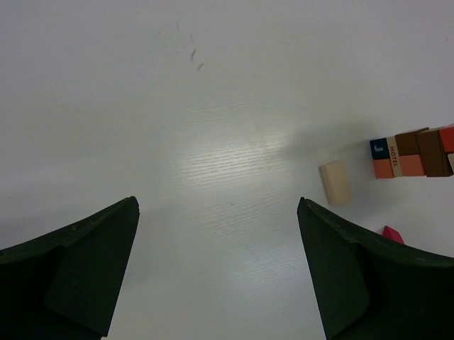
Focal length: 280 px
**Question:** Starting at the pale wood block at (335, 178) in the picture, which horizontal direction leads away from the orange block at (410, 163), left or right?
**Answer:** Left

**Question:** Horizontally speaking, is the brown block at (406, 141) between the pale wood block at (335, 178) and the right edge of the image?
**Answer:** Yes

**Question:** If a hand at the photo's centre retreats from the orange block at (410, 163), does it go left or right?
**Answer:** Left

